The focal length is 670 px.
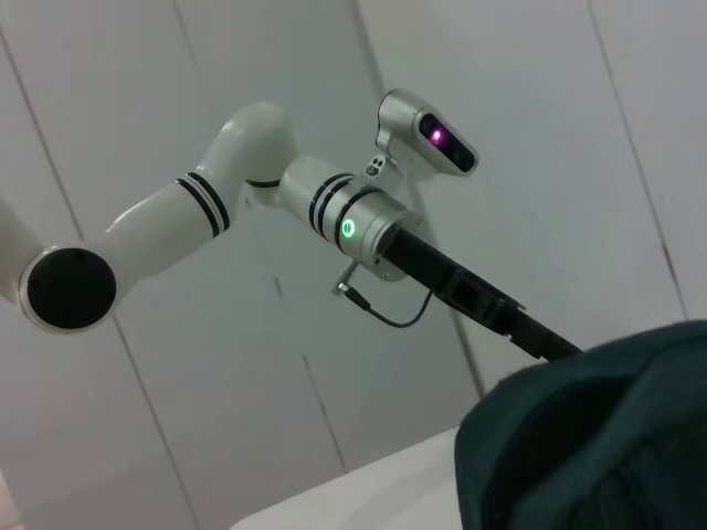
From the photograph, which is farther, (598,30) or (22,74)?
(22,74)

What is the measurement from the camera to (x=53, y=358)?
1.520 meters

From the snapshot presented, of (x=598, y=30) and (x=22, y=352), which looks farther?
(x=22, y=352)

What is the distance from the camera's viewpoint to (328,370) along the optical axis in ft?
5.216

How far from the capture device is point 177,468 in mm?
1581

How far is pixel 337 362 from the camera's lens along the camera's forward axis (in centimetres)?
159.0

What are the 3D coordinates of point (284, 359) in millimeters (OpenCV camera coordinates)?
(-181, 217, 1576)

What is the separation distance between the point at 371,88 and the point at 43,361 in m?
0.963

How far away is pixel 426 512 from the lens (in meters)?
0.674

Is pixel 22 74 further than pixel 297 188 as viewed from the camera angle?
Yes

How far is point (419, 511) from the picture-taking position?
0.682m

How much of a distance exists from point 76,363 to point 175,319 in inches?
9.38

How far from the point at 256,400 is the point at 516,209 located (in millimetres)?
826

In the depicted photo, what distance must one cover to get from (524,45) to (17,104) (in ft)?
3.667

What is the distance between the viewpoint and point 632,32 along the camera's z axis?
0.689 m

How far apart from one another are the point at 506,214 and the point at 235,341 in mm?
754

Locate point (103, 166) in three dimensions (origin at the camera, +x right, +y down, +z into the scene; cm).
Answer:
(-57.2, -22.5, 149.7)

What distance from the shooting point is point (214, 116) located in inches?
59.30

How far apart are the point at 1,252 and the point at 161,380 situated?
1.053 metres

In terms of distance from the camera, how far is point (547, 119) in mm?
891

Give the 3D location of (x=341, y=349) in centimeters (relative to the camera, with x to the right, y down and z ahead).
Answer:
(-4.6, 19.5, 158.7)
